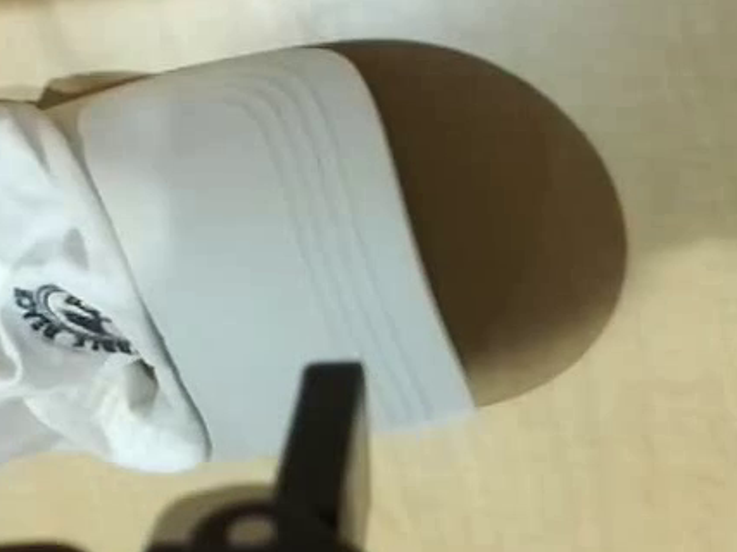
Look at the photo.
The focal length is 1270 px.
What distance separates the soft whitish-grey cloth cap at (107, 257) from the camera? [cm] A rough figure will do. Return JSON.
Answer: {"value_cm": 32}
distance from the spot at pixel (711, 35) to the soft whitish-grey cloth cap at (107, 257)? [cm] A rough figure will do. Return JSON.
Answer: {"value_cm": 16}
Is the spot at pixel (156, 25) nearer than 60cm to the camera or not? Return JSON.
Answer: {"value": true}
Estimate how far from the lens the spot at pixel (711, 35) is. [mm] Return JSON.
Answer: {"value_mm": 285}
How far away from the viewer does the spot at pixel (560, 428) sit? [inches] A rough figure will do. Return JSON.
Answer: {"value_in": 14}
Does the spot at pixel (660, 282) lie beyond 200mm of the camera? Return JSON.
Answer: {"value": true}
